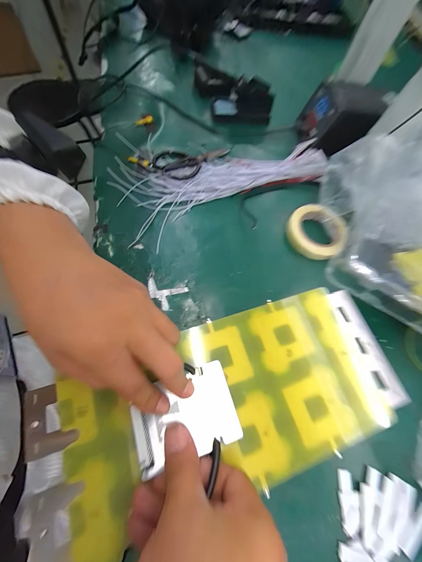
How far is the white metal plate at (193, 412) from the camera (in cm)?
18.2
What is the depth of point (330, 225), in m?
0.434
